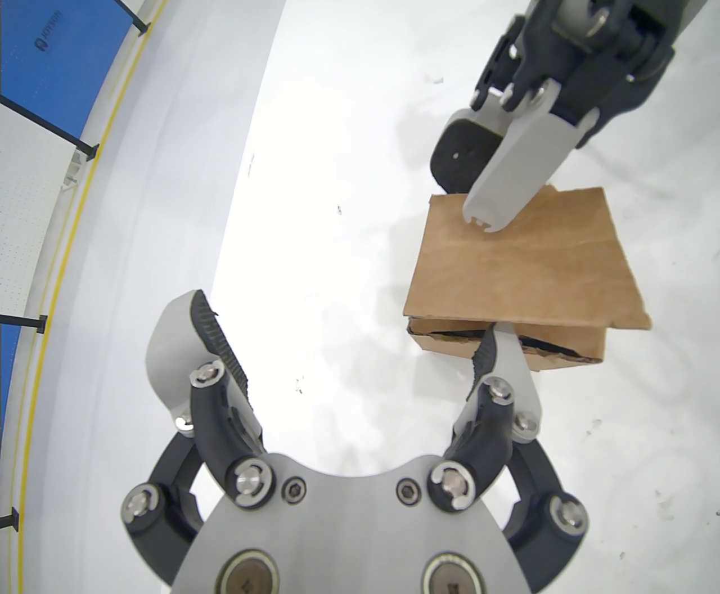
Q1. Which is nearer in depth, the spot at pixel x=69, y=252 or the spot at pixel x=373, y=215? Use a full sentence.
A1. In the depth comparison of the spot at pixel x=69, y=252 and the spot at pixel x=373, y=215, the closer one is the spot at pixel x=373, y=215.

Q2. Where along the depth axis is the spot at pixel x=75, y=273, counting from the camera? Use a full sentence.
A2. The distance from the camera to the spot at pixel x=75, y=273 comes out to 5.7 feet.

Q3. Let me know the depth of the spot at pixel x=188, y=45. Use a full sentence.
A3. In camera coordinates, the spot at pixel x=188, y=45 has a depth of 6.0 feet.

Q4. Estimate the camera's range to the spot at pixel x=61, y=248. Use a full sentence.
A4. The camera is separated from the spot at pixel x=61, y=248 by 6.2 feet.

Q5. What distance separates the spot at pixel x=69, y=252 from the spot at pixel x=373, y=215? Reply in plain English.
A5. Straight-line distance, the spot at pixel x=69, y=252 to the spot at pixel x=373, y=215: 8.6 feet.

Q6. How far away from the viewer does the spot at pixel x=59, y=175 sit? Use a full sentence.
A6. The spot at pixel x=59, y=175 appears at a camera distance of 6.2 feet.

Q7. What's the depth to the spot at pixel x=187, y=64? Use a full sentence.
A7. The depth of the spot at pixel x=187, y=64 is 5.7 feet.

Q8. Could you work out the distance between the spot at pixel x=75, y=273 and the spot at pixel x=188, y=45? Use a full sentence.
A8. Taking depth into account, the spot at pixel x=75, y=273 and the spot at pixel x=188, y=45 are 6.0 feet apart.

